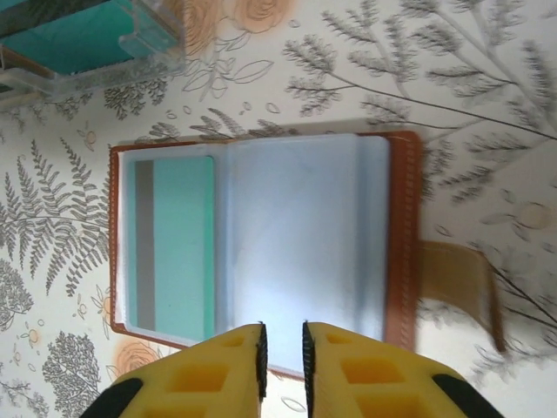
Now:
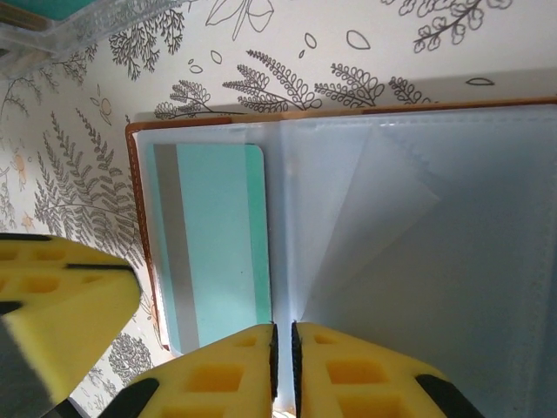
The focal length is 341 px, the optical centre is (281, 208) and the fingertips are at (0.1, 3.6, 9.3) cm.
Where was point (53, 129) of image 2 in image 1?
[31, 153]
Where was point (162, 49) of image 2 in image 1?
[147, 101]
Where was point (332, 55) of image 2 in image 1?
[258, 114]
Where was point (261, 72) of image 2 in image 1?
[216, 121]
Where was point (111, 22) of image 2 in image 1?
[109, 80]
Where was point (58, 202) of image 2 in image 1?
[19, 216]
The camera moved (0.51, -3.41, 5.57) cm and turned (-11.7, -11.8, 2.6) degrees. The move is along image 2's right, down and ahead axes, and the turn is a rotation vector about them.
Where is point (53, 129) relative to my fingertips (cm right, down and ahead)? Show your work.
In image 1: (31, 153)
Lens distortion: small
Corrected for the turn = (31, 153) rotated by (11.7, 11.8, -2.6) degrees = (114, 99)
Disparity in x = 114 - 53 = 61 px
Pixels from centre = 114 - 281 = -167 px
Depth = (focal length * move right - pixels from centre * move ahead) / disparity = (341 * 0.51 - (-167) * 5.57) / 61 = (173.91 - (-930.19)) / 61 = 1104.1 / 61 = 18.1 cm
Right of the camera: about -12.3 cm
Down from the camera: about -4.3 cm
From the fingertips = (right, down, depth) - fingertips = (-12.3, -4.3, 18.1) - (0.1, 3.6, 9.3) = (-12.4, -7.9, 8.8) cm
Between the fingers? no
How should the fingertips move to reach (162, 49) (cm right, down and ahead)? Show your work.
In image 1: (147, 101)
Lens distortion: small
Corrected for the turn = (147, 101) rotated by (11.7, 11.8, -2.6) degrees = (209, 32)
Disparity in x = 209 - 162 = 47 px
Pixels from centre = 209 - 281 = -72 px
Depth = (focal length * move right - pixels from centre * move ahead) / disparity = (341 * 0.51 - (-72) * 5.57) / 47 = (173.91 - (-401.04)) / 47 = 574.95 / 47 = 12.2 cm
Right of the camera = (x - centre x) * depth / focal length = (162 - 281) * 12.2 / 341 = -4.3 cm
Down from the camera = (y - centre y) * depth / focal length = (49 - 208) * 12.2 / 341 = -5.7 cm
From the fingertips = (right, down, depth) - fingertips = (-4.3, -5.7, 12.2) - (0.1, 3.6, 9.3) = (-4.4, -9.3, 2.9) cm
Between the fingers? no
